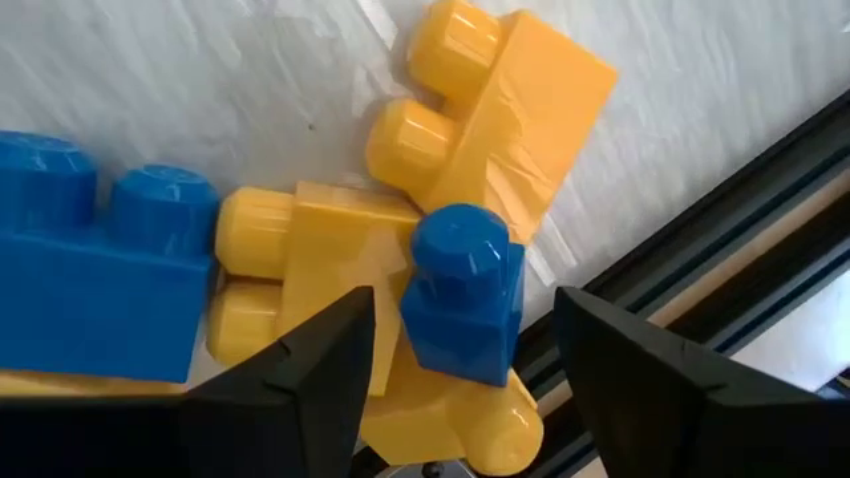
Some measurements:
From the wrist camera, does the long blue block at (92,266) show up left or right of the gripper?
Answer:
left
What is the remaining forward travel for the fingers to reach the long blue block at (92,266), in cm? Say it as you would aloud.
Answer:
one centimetre
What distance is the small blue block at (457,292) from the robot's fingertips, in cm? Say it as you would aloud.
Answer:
two centimetres
